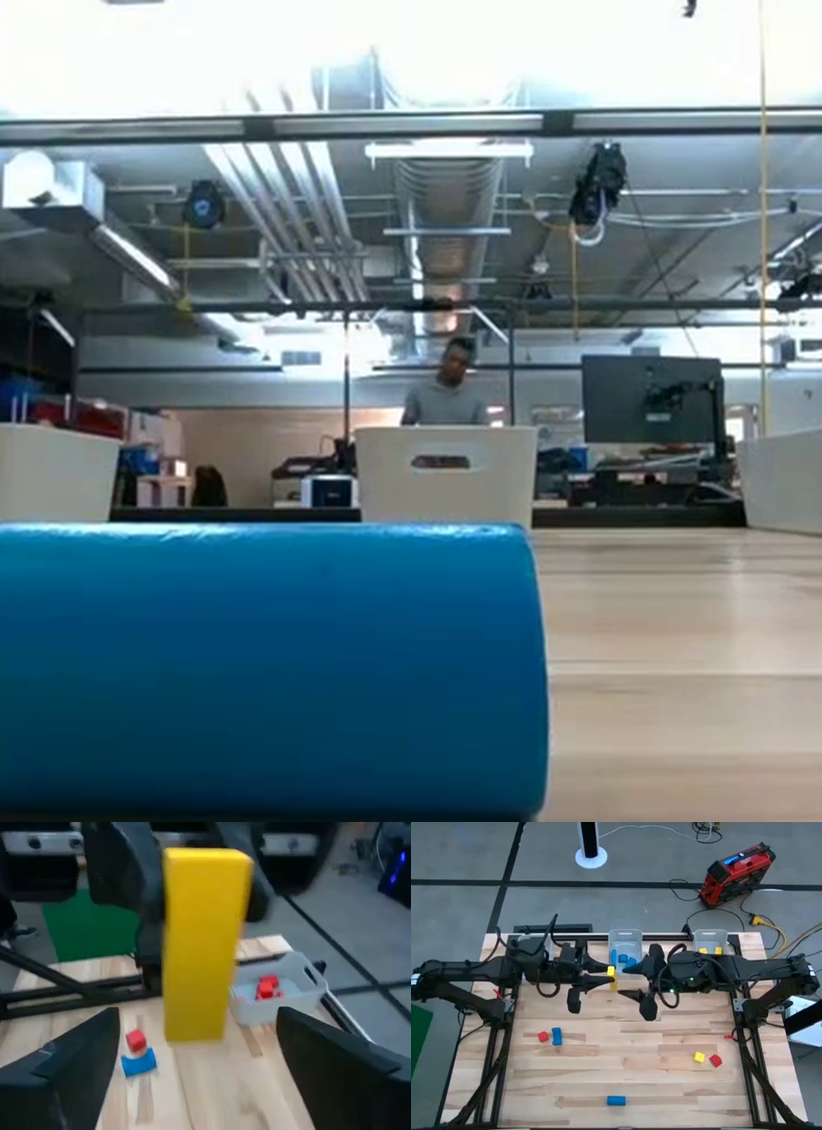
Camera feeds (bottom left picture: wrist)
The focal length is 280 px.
What's the minimum gripper opening that fits around the yellow bar block located at (x=201, y=943)? Use cm. Roughly is fine. 3
